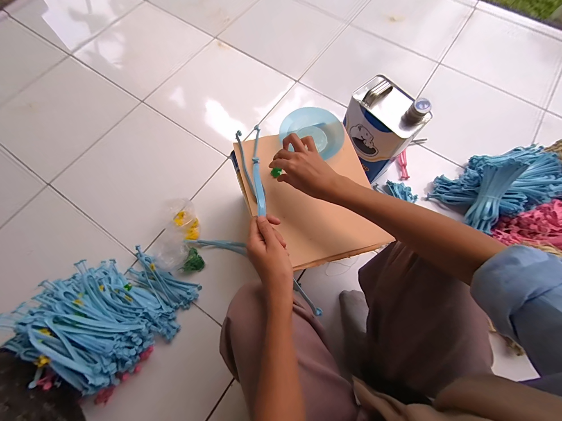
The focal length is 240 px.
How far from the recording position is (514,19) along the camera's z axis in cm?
90.4

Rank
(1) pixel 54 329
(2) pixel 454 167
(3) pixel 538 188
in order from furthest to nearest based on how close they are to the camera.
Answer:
(2) pixel 454 167, (3) pixel 538 188, (1) pixel 54 329

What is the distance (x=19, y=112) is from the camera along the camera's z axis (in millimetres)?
771

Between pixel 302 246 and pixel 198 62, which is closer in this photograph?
pixel 302 246

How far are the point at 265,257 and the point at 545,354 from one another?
274mm

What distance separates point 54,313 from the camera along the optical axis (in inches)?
17.94

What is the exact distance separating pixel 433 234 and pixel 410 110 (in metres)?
0.335

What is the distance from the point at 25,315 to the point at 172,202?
1.141ft

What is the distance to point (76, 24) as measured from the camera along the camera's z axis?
1.285 m

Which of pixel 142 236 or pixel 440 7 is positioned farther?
pixel 440 7

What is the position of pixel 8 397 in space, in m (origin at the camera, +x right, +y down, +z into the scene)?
(-0.510, 0.349, 0.441)

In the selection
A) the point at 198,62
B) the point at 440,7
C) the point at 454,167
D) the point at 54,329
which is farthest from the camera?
the point at 440,7

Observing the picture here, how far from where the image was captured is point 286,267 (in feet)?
1.003

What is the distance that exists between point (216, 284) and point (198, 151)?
43.1 centimetres

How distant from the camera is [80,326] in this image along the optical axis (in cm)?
46.6

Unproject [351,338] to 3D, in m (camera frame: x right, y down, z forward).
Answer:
(0.165, 0.301, 0.554)

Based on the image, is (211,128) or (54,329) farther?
(211,128)

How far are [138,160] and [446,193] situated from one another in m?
0.932

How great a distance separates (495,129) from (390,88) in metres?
0.765

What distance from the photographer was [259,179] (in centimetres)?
37.6

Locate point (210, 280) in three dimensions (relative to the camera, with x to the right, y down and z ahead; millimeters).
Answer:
(-191, 190, 641)

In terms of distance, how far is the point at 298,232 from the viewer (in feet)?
1.432

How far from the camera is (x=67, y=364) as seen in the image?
437mm
